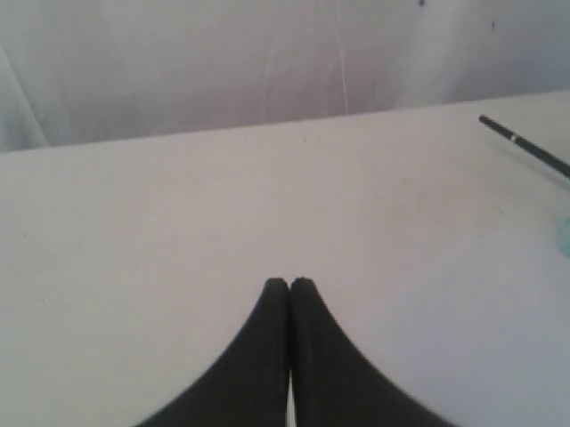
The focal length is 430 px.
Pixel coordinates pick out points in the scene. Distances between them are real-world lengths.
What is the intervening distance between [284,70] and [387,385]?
26.95 inches

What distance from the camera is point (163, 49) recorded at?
66.0 centimetres

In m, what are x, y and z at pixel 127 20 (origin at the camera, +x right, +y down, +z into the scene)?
(-0.219, -0.253, 0.628)

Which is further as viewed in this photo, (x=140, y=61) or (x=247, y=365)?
(x=140, y=61)

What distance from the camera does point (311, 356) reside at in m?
0.08

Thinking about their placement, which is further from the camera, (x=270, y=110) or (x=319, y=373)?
(x=270, y=110)

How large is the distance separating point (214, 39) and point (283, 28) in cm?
11.0

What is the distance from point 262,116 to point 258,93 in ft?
0.14

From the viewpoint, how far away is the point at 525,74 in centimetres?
81.0

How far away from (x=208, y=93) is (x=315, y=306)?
65.4cm

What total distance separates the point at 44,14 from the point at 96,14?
0.224ft

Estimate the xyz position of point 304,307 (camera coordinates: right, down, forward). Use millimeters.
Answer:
(6, 26, 98)

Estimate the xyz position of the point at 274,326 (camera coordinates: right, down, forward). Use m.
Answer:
(-0.001, 0.028, 0.089)

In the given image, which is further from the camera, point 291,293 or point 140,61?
point 140,61

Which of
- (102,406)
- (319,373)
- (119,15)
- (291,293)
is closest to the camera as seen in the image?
(319,373)

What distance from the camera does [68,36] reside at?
0.62 meters

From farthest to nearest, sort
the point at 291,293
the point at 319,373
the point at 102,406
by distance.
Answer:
the point at 102,406 → the point at 291,293 → the point at 319,373

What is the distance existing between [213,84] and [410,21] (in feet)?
1.11

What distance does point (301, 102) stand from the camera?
29.62 inches

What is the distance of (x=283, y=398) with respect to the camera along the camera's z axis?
0.07 metres

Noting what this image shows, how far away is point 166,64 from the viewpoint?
2.209 ft

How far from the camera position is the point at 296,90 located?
2.418ft

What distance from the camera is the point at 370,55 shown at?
72.6 centimetres
